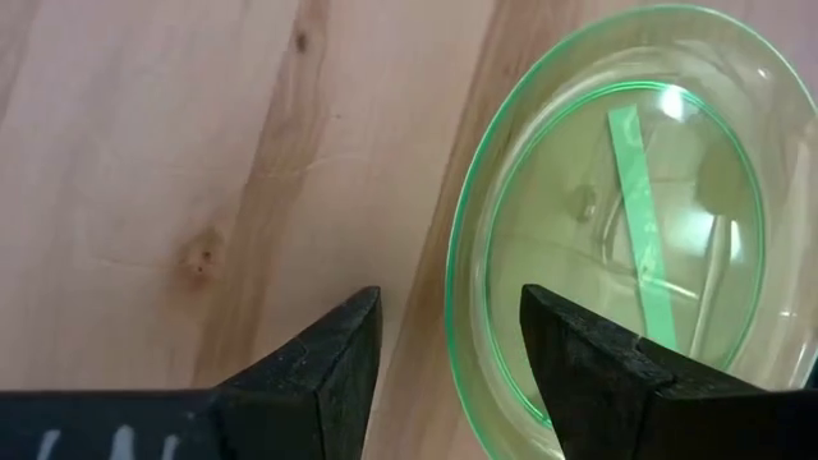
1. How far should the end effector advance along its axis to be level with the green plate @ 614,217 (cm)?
approx. 3.1 centimetres
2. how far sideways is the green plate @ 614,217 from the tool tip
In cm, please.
5.5 centimetres right
